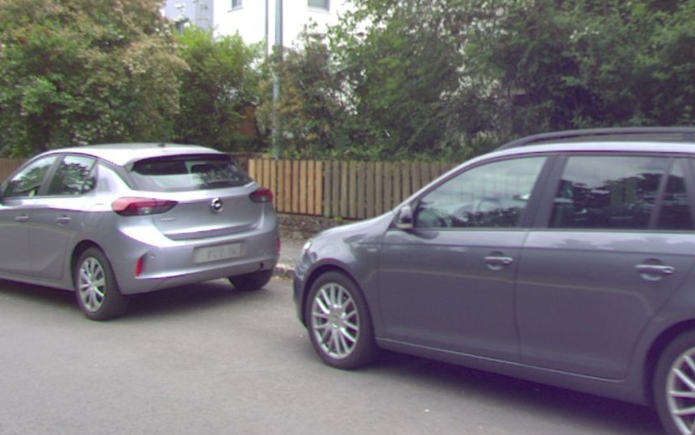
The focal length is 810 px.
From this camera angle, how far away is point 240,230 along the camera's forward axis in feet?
23.9

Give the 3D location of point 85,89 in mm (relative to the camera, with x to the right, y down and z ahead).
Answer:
(-5018, -2460, 16507)

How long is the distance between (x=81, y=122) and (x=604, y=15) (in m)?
12.1

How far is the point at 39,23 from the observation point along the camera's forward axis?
1632cm

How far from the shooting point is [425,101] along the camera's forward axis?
429 inches

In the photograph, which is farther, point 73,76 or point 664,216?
point 73,76

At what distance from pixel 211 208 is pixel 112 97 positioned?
33.4 ft

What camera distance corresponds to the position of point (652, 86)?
746cm

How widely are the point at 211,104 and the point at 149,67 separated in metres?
8.24

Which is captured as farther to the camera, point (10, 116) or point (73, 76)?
point (10, 116)

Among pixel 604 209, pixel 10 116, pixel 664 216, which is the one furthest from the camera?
pixel 10 116

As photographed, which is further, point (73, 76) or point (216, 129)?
point (216, 129)

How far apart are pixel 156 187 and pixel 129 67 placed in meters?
10.6

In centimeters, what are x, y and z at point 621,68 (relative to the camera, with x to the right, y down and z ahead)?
(269, -141, 754)

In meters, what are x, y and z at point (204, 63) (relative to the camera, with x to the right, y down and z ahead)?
(-4.04, -4.32, 23.76)

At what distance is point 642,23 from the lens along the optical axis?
719 cm

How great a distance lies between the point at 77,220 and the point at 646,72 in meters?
5.28

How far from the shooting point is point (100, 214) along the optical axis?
6.96 meters

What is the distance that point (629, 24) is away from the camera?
7.32 m

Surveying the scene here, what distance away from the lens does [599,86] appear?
8411mm

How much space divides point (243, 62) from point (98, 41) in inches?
352

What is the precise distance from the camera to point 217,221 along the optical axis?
23.9ft

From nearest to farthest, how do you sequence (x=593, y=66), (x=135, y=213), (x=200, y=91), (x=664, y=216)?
(x=664, y=216) → (x=135, y=213) → (x=593, y=66) → (x=200, y=91)
